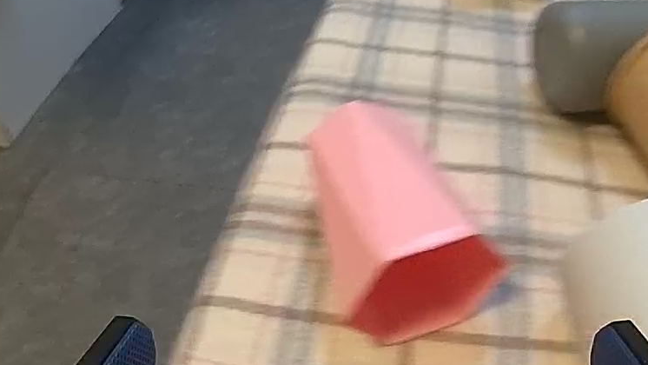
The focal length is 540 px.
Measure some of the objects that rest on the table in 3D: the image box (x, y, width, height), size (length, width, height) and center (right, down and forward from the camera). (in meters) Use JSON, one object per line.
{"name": "pink hexagonal cup", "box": [307, 102, 200, 242], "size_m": [0.094, 0.064, 0.061], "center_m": [0.029, 0.015, 0.227]}

